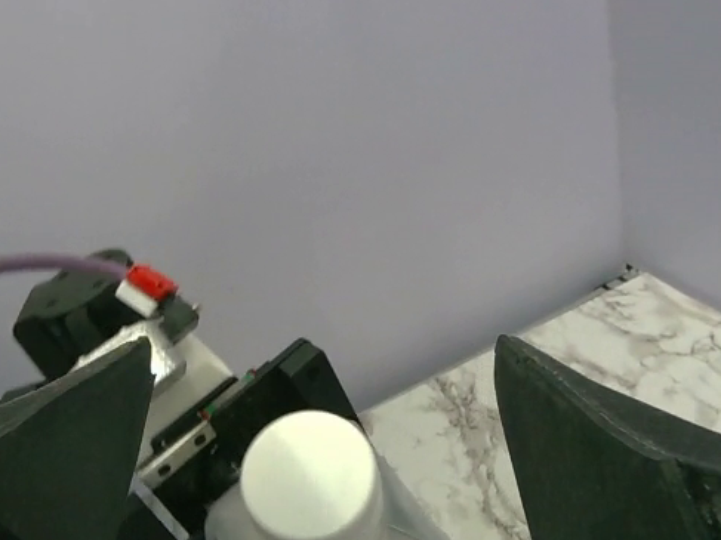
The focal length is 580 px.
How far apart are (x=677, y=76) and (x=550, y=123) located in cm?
15.1

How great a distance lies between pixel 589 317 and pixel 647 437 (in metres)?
0.81

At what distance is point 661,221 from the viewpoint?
2.671 ft

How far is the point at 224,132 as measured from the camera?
2.017ft

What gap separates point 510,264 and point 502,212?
86 mm

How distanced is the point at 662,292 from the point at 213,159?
643mm

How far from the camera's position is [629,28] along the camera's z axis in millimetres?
713

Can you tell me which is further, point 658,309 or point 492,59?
point 658,309

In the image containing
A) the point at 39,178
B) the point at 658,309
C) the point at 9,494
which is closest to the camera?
the point at 9,494

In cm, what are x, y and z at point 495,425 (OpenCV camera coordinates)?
(16.9, 19.5, 73.0)

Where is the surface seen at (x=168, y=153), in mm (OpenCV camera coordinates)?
(-202, -122, 603)

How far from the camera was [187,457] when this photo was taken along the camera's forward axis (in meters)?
0.26

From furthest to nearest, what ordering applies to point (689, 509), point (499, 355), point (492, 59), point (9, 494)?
point (492, 59) > point (499, 355) > point (9, 494) > point (689, 509)

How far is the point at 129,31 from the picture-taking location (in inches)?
21.43

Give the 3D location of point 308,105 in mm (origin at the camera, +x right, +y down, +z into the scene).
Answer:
(-57, -180, 637)

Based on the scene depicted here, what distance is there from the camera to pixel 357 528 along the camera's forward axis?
154 millimetres

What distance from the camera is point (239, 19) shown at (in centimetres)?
57.5

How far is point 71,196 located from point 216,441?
16.61 inches

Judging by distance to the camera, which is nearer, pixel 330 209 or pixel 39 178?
pixel 39 178

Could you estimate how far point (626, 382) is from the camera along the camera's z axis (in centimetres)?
72.9

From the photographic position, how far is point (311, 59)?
618mm

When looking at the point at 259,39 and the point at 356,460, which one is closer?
the point at 356,460

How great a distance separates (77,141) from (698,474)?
2.013 feet
